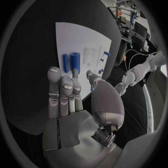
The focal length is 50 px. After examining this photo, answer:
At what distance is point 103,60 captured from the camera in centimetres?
26.3

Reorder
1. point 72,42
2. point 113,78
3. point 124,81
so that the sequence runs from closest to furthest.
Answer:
point 72,42, point 124,81, point 113,78

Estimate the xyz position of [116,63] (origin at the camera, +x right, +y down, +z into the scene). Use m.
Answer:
(0.985, -0.474, 1.096)

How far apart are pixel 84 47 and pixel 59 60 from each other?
0.105 metres

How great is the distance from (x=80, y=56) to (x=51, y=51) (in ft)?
0.355

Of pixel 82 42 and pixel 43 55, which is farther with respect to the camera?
pixel 82 42

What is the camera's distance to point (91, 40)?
0.166 metres

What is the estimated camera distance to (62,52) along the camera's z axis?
0.123m

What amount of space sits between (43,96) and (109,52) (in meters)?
0.513

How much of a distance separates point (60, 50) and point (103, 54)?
0.871ft

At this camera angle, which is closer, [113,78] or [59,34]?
[59,34]

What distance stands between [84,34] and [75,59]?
0.086 metres

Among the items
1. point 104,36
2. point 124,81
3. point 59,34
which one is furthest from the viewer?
point 124,81

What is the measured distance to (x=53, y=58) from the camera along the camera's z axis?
11.5 cm

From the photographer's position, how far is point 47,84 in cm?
13.9

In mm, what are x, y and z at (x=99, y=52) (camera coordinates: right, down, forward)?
(99, -145, 235)

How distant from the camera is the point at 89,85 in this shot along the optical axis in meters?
0.354

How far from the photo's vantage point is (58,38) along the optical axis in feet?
0.310

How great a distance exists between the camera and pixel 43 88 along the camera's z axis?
0.131 meters

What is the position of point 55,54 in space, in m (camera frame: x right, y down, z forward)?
(-0.079, -0.069, 0.116)

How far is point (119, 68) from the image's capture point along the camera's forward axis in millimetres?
1964

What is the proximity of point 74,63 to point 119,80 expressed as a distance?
1861mm
